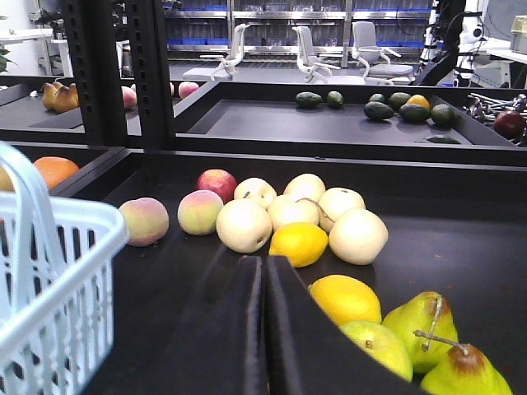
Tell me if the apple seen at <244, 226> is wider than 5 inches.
no
